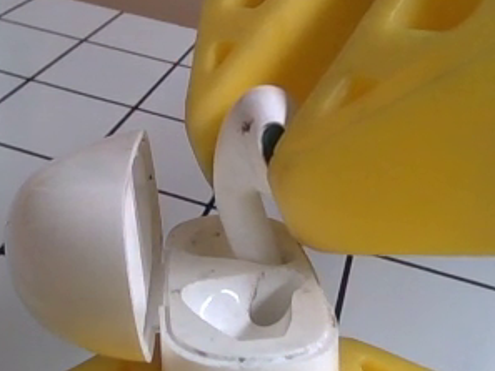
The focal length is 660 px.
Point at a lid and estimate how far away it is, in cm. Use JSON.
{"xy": [85, 217], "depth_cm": 6.9}
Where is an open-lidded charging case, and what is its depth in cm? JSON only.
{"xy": [249, 333], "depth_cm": 7.6}
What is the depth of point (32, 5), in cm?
72.0
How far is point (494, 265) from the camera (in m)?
0.441
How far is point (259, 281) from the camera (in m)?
0.083
